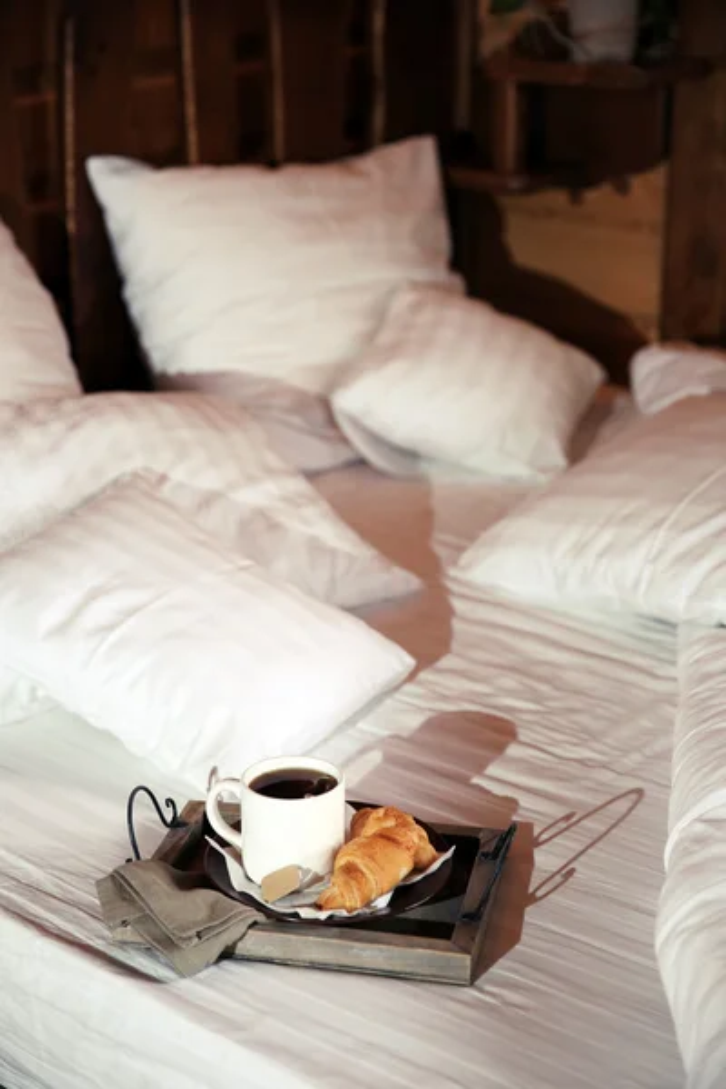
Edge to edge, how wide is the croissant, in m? 0.07 m.
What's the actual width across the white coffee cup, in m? 0.13 m.
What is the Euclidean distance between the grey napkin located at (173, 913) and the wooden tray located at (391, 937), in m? 0.20 m.
